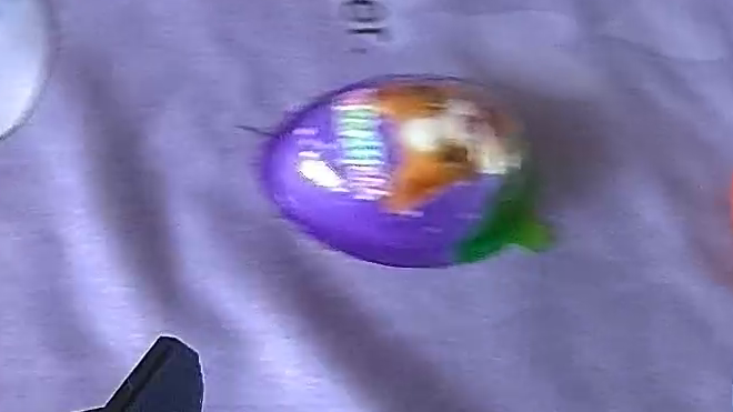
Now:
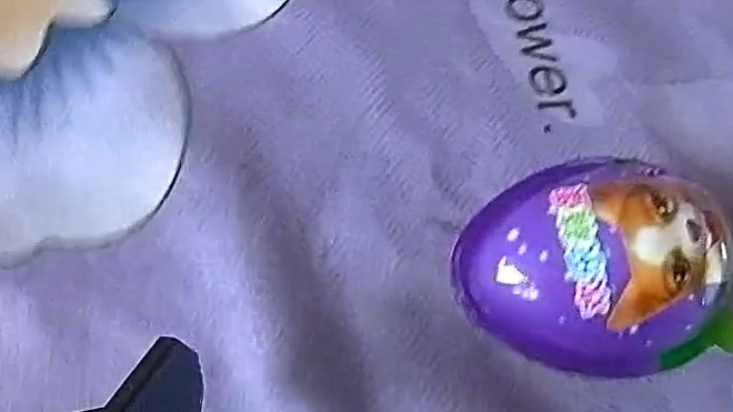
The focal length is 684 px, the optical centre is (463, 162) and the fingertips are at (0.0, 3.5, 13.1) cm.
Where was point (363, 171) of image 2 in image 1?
[189, 87]
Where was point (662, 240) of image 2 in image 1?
[432, 130]
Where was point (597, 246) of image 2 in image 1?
[379, 137]
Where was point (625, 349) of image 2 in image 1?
[418, 241]
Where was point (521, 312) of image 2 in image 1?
[319, 203]
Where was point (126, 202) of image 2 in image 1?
out of view
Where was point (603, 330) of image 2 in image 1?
[392, 219]
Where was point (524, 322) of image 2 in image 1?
[322, 212]
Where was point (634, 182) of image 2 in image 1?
[417, 84]
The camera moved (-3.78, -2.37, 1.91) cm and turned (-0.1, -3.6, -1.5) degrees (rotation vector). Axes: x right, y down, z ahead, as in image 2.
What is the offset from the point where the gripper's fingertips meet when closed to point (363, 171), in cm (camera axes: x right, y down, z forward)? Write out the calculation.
Same point in image 1: (189, 87)
Lens distortion: too large to triangulate
Estimated depth ≈ 15.4 cm
Right of the camera = (x - centre x) × depth / focal length = (363 - 463) × 15.4 / 684 = -2.3 cm
Down from the camera = (y - centre y) × depth / focal length = (171 - 162) × 15.4 / 684 = 0.2 cm
From the fingertips = (right, down, depth) - fingertips = (-2.3, 0.2, 15.4) - (0.0, 3.5, 13.1) = (-2.3, -3.3, 2.3) cm
Between the fingers? no
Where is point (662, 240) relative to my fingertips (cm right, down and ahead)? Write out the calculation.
Same point in image 1: (432, 130)
Lens distortion: small
Without the rotation = (432, 130) rotated by (0.1, 3.6, 1.5) degrees = (476, 129)
Parallax in x = 476 - 662 = -186 px
Pixels from centre = 476 - 463 = 13 px
Depth = (focal length × move right - pixels from centre × move ahead) / parallax = (684 × (-3.78) - 13 × 1.91) / (-186) = (-2585.52 - 24.83) / (-186) = -2610.35 / (-186) = 14.0 cm
Right of the camera = (x - centre x) × depth / focal length = (662 - 463) × 14.0 / 684 = 4.1 cm
Down from the camera = (y - centre y) × depth / focal length = (240 - 162) × 14.0 / 684 = 1.6 cm
From the fingertips = (right, down, depth) - fingertips = (4.1, 1.6, 14.0) - (0.0, 3.5, 13.1) = (4.1, -1.9, 0.9) cm
Between the fingers? maybe
